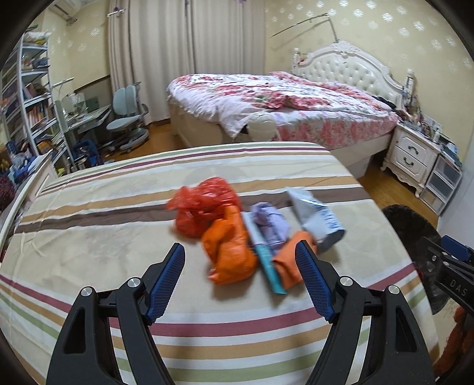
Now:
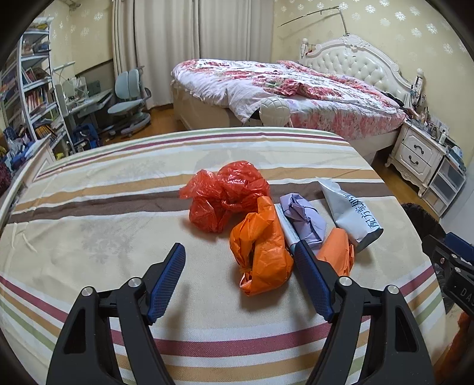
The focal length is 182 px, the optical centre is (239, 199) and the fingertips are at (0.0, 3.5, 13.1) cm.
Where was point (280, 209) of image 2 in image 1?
[250, 216]
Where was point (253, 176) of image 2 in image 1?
[224, 189]
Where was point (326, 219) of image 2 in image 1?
[292, 223]
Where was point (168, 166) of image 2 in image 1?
[160, 183]
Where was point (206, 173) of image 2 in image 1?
[187, 189]
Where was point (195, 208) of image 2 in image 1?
[179, 217]
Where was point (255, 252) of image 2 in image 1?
[220, 250]
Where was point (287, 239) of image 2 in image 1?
[251, 240]
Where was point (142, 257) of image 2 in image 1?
[138, 257]
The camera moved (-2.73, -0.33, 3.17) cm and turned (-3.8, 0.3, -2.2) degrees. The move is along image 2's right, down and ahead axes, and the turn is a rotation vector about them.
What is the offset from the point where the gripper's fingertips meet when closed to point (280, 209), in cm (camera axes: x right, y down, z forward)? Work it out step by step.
Match in image 1: (250, 216)
Lens distortion: small
Corrected for the turn = (250, 216) rotated by (3.8, -0.3, 2.2) degrees = (249, 204)
Shift in x = 249 - 280 = -31 px
Pixels from centre = 249 - 239 = 10 px
Depth = (focal length * move right - pixels from centre * move ahead) / shift = (182 * (-2.73) - 10 * 3.17) / (-31) = (-496.86 - 31.7) / (-31) = -528.56 / (-31) = 17.1 cm
Right of the camera: about 4.0 cm
Down from the camera: about 1.0 cm
From the fingertips = (right, down, depth) - fingertips = (4.0, 1.0, 17.1) - (0.0, 3.5, 13.1) = (4.0, -2.5, 4.0) cm
Is that point where the fingertips would close? no
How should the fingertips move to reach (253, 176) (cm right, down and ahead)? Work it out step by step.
Match in image 1: (224, 189)
Lens distortion: small
Corrected for the turn = (224, 189) rotated by (3.8, -0.3, 2.2) degrees = (224, 176)
Shift in x = 224 - 253 = -29 px
Pixels from centre = 224 - 239 = -15 px
Depth = (focal length * move right - pixels from centre * move ahead) / shift = (182 * (-2.73) - (-15) * 3.17) / (-29) = (-496.86 - (-47.55)) / (-29) = -449.31 / (-29) = 15.5 cm
Right of the camera = (x - centre x) * depth / focal length = (253 - 239) * 15.5 / 182 = 1.2 cm
Down from the camera = (y - centre y) * depth / focal length = (176 - 199) * 15.5 / 182 = -2.0 cm
From the fingertips = (right, down, depth) - fingertips = (1.2, -2.0, 15.5) - (0.0, 3.5, 13.1) = (1.2, -5.5, 2.4) cm
Is that point where the fingertips would close? no
